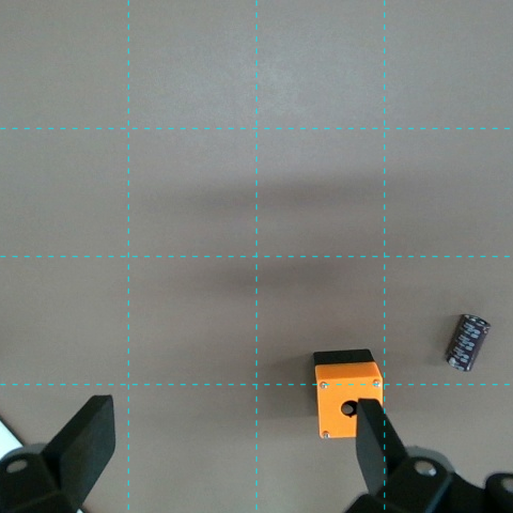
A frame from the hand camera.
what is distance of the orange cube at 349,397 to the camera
0.460 m
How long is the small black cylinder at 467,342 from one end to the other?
0.067 m
